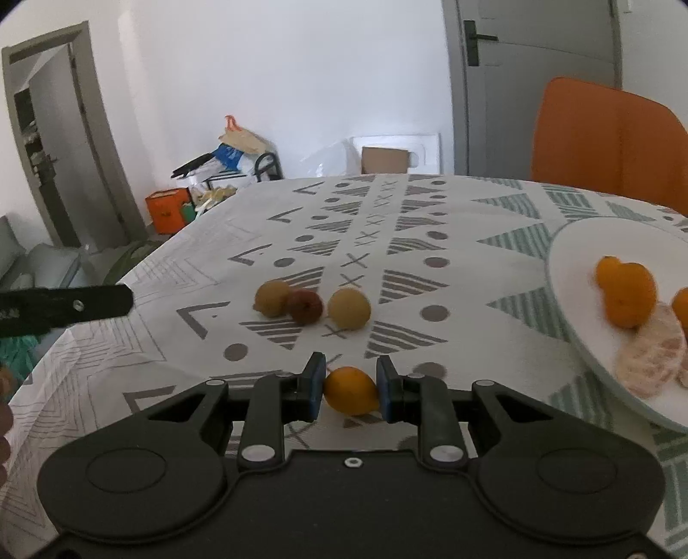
Input: Check whether the width of the small dark round fruit @ x=304, y=305 is under 10 millimeters.
a: Yes b: No
Output: b
Input: Of the two, the white plate @ x=576, y=249 and the small orange @ x=349, y=391, which is closest to the camera?
a: the white plate b: the small orange
Output: b
Input: Please report the distance between the lens and the small dark round fruit @ x=304, y=305.
a: 829 millimeters b: 1626 millimeters c: 216 millimeters d: 423 millimeters
Output: c
